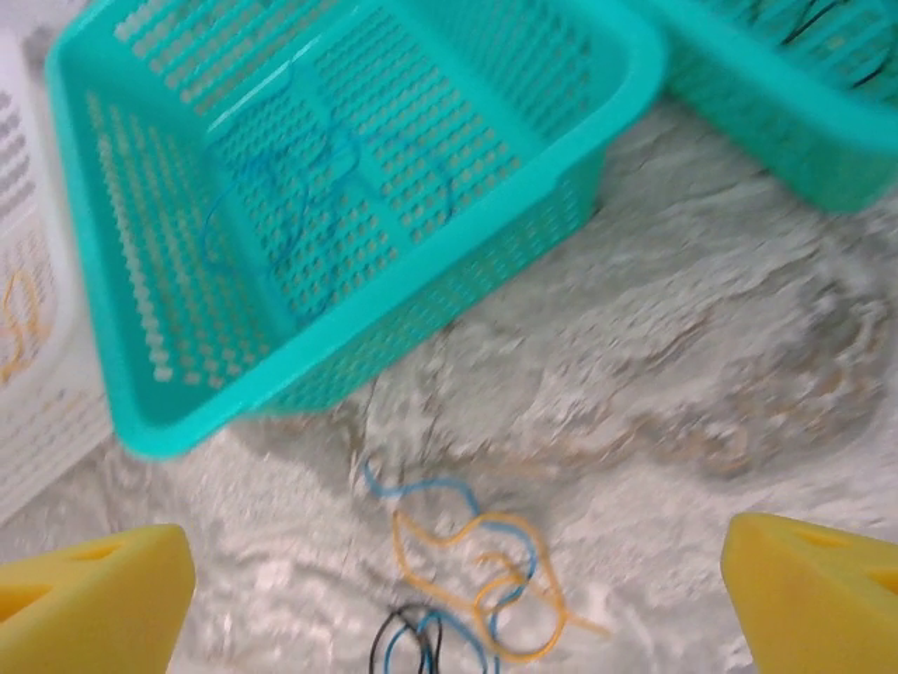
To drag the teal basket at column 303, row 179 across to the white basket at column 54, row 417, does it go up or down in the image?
down
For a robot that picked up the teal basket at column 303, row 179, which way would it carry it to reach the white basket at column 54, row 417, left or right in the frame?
left
